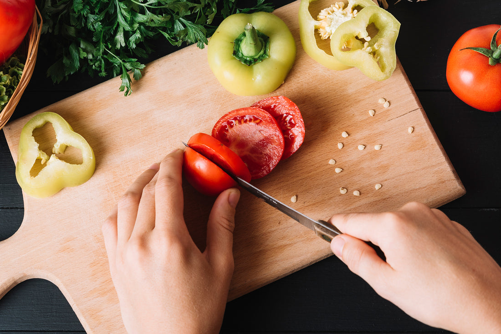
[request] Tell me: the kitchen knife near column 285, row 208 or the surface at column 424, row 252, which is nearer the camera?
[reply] The surface at column 424, row 252
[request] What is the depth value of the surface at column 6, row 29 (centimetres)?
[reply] 43.6 centimetres
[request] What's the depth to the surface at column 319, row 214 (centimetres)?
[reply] 47.2 centimetres
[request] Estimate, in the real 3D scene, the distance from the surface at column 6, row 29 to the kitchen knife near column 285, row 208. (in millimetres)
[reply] 297 millimetres
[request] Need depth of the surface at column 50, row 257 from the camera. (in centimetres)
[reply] 46.8 centimetres
